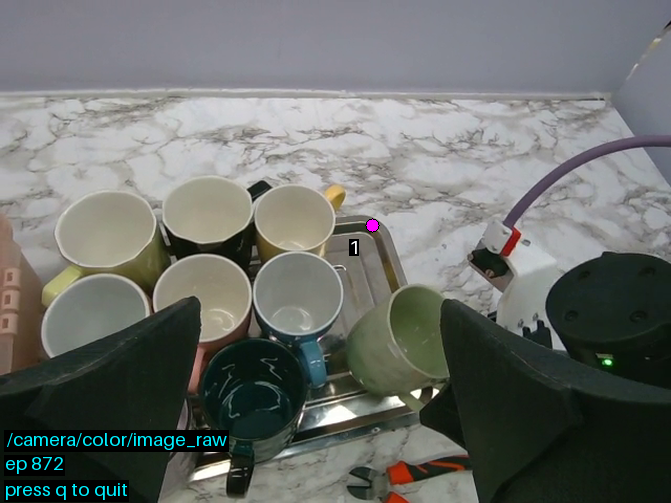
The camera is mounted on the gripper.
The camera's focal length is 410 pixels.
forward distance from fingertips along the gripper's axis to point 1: 12 in.
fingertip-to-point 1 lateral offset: Right 2 in.
